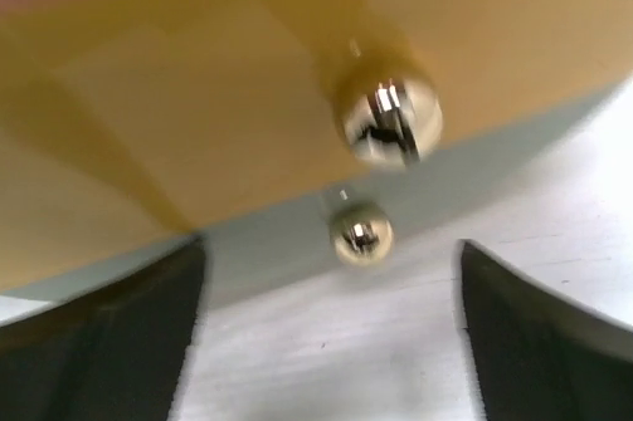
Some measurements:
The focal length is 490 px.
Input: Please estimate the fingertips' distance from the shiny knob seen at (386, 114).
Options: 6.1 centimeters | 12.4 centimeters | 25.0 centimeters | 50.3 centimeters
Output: 6.1 centimeters
